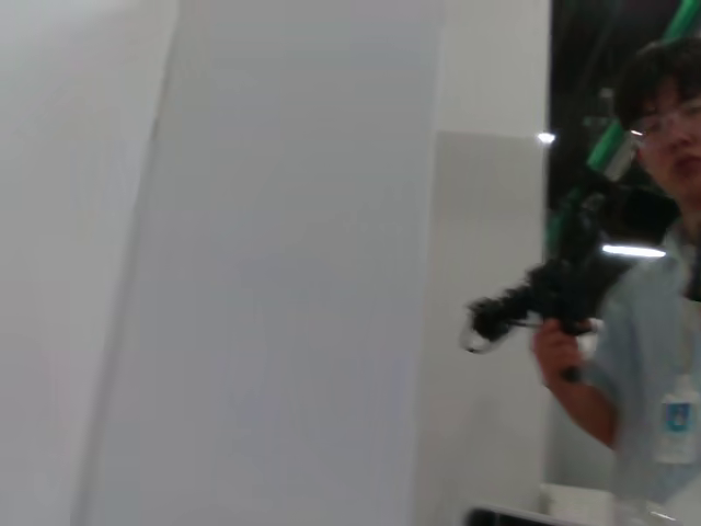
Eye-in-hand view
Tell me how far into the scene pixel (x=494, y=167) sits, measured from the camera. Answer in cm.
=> It's about 215.1 cm away.
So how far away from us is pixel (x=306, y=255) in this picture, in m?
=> About 0.871 m.
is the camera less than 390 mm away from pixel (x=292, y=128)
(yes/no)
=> No.
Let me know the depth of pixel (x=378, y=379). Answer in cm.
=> Pixel (x=378, y=379) sits about 82.6 cm away.
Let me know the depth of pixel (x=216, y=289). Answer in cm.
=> Roughly 85.9 cm from the viewpoint.
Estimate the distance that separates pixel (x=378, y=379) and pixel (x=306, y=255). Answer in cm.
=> Approximately 18.5 cm.
